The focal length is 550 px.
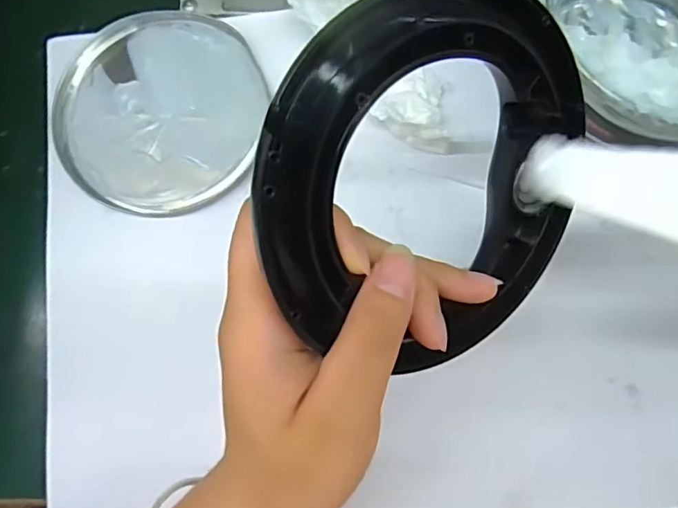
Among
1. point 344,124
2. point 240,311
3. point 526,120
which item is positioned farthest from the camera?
point 526,120

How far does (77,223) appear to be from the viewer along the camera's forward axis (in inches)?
14.31

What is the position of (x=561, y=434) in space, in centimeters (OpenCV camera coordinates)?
(12.6, 10.2, 30.2)

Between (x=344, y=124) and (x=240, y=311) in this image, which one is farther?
(x=240, y=311)

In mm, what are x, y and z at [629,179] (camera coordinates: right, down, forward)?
(103, -26, 182)

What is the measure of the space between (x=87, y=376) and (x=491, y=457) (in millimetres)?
244

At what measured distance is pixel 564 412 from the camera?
0.998ft

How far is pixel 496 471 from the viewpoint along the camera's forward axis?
1.009ft

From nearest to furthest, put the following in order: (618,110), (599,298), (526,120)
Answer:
(526,120)
(618,110)
(599,298)

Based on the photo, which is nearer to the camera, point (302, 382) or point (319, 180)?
point (319, 180)

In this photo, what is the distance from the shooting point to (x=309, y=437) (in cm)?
17.4

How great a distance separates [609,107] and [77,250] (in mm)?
313

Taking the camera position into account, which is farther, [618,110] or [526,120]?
[618,110]

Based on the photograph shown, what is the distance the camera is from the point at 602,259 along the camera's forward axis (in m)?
0.301

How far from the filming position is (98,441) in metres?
0.361

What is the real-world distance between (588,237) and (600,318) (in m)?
0.048

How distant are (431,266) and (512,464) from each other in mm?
170

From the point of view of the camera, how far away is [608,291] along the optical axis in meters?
0.303

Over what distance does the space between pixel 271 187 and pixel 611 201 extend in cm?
12.1

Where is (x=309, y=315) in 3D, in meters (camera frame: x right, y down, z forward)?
(-0.008, 0.018, 0.170)

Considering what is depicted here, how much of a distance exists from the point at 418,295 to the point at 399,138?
17.7cm

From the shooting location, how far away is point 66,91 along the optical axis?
1.211 ft

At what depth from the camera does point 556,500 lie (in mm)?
296
